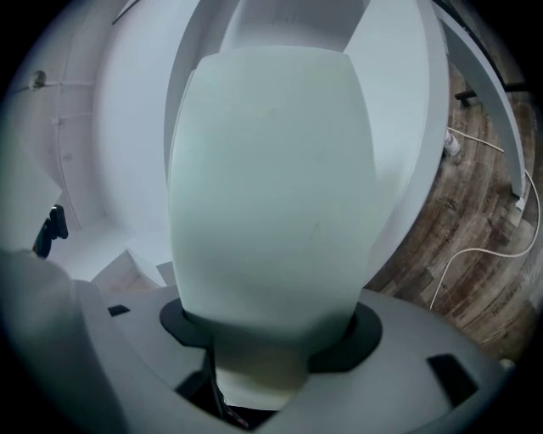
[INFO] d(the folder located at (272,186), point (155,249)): 124 centimetres
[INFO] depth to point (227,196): 5 centimetres
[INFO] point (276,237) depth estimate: 5 centimetres
